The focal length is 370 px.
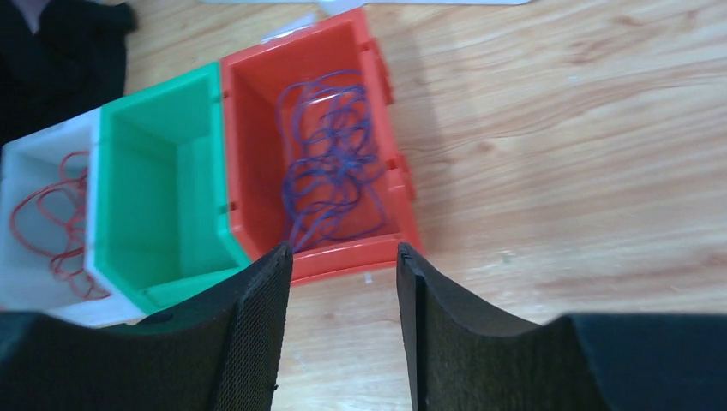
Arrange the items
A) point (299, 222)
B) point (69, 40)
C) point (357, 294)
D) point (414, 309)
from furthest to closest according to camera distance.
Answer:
point (69, 40)
point (299, 222)
point (357, 294)
point (414, 309)

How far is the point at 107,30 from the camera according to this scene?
43.5 centimetres

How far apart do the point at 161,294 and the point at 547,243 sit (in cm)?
30.1

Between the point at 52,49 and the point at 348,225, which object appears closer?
the point at 348,225

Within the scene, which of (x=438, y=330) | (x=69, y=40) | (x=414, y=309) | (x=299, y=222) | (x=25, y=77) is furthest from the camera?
(x=69, y=40)

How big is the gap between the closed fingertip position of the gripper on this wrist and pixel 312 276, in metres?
0.132

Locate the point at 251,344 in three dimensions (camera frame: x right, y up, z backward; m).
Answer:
(-0.027, -0.035, -0.091)

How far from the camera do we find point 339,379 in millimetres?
284

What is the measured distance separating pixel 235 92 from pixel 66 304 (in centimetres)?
27.4

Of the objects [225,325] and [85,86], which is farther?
[85,86]

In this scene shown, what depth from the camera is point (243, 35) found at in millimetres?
393

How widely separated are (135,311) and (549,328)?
0.355 metres

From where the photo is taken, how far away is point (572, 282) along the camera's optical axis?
25.1cm

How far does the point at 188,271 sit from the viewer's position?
344mm

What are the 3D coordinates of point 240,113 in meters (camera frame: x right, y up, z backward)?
(-0.091, 0.069, -0.280)

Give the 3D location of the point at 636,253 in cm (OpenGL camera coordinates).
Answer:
(18.5, -3.3, -24.4)

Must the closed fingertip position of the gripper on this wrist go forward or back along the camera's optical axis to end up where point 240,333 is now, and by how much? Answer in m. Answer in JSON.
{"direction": "back", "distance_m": 0.067}

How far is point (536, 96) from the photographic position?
0.940ft

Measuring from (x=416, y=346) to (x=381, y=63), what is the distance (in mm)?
210

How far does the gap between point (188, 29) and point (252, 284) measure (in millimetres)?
429

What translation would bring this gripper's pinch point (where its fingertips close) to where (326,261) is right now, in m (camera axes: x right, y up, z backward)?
(-0.018, -0.022, -0.116)

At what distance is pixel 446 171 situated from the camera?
295 mm

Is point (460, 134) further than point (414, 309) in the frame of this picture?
Yes

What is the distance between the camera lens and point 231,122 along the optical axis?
27.0 centimetres

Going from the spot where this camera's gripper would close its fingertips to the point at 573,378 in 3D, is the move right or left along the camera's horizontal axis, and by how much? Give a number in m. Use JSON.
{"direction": "right", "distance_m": 0.026}

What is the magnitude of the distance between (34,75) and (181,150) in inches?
7.11

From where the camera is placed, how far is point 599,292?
0.245 metres
